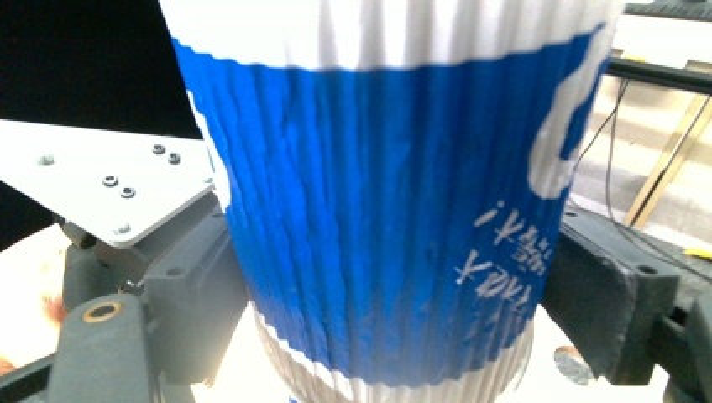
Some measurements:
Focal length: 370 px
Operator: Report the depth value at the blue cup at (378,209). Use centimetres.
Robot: Approximately 5.0 cm.
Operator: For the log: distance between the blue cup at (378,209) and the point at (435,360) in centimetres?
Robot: Approximately 3.4 cm.
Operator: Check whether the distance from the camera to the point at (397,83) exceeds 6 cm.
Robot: Nope.
